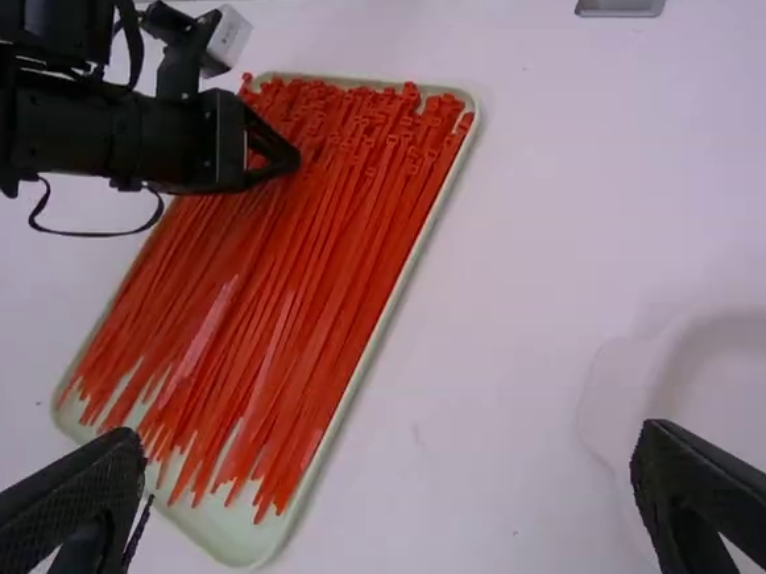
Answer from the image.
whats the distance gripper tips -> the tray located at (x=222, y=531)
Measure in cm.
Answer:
about 29.5 centimetres
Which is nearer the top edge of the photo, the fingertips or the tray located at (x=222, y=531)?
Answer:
the fingertips
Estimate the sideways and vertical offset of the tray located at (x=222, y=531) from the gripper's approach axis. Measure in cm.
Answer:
left: 10.8 centimetres, down: 22.8 centimetres
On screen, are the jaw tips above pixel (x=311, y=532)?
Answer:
yes
